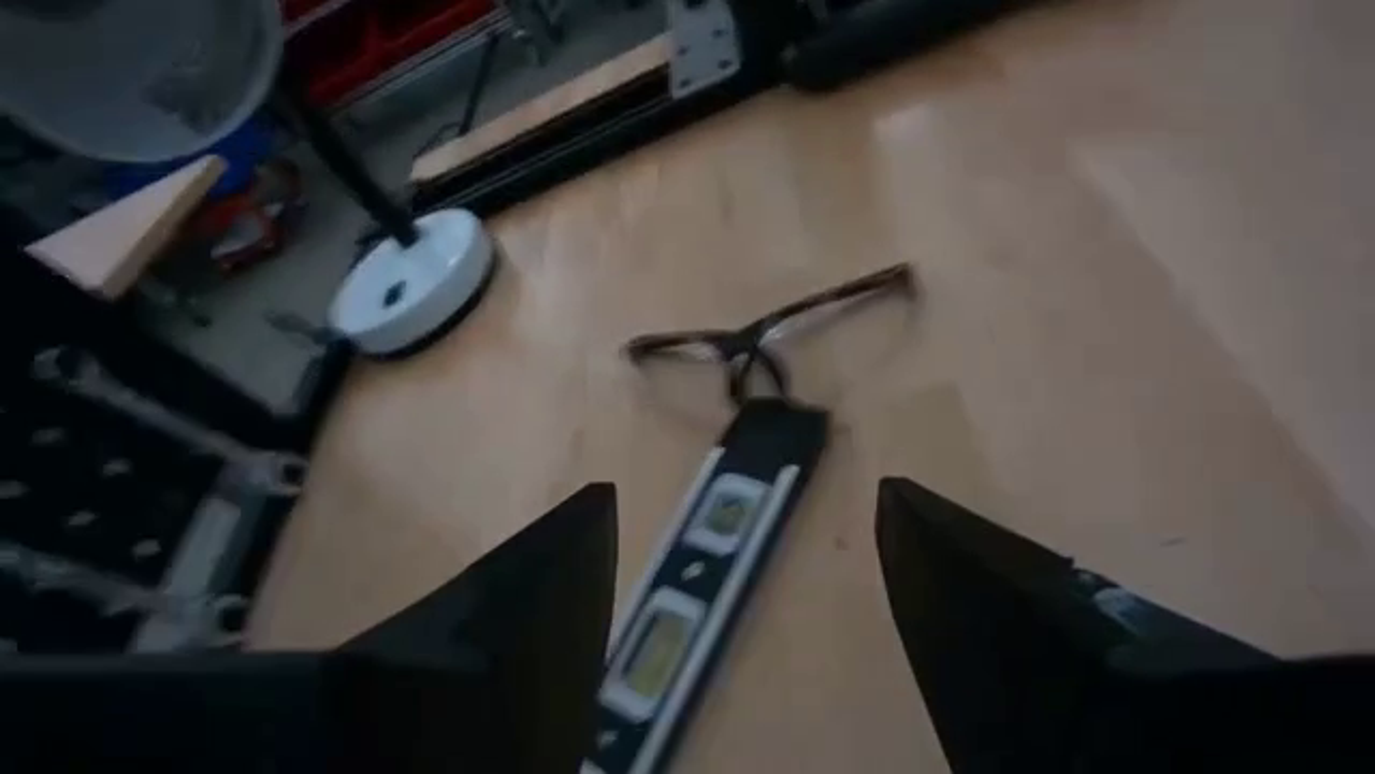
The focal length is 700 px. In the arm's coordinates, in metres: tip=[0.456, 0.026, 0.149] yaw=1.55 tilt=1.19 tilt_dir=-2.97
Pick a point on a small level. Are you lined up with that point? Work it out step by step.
Small level: at (720, 517)
Spot straight below the gripper: below the picture
Error right in the picture ≈ -0.056 m
Error up in the picture ≈ 0.096 m
Picture right, in the arm's axes = (cos(yaw), sin(yaw)) = (cos(1.55), sin(1.55)) = (0.021, 1.000)
Picture up, in the arm's axes = (-sin(yaw), cos(yaw)) = (-1.000, 0.021)
Move = error right × picture right + error up × picture up = -0.056 × (0.021, 1.000) + 0.096 × (-1.000, 0.021) = (-0.097, -0.054) m
Goal = tip + move = (0.456, 0.026) + (-0.097, -0.054) = (0.359, -0.028) m
Distance to move = √((-0.097)² + (-0.054)²) = 0.111 m
Lined up (within 0.02 m)? 0.111 ≥ 0.02, so no
